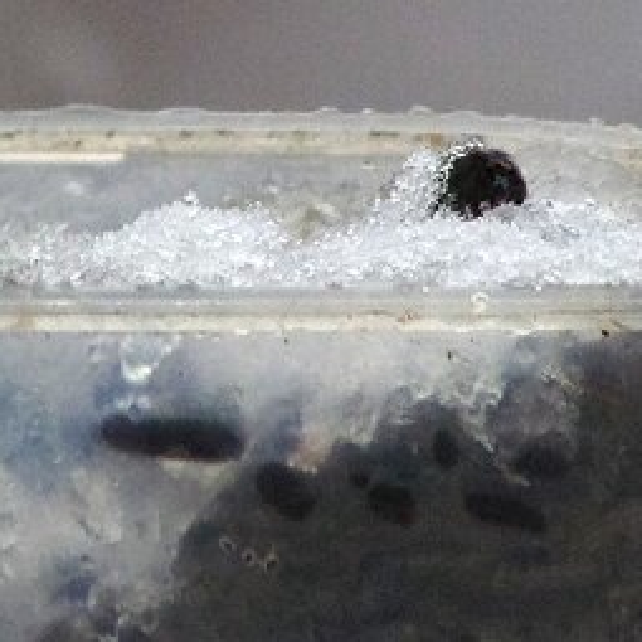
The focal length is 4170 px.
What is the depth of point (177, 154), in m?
0.42
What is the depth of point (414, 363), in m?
0.34
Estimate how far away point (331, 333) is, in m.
0.34
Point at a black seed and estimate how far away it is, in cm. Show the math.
Pixel: (172, 436)
Edges: (99, 429), (245, 446)
Apparent size = sqrt((245 - 99)**2 + (446 - 429)**2) = 147 px
Physical size ~ 1.2 cm
Distance = focal length * physical size / apparent size = 4170 * 1.2 / 147 = 34.0 cm
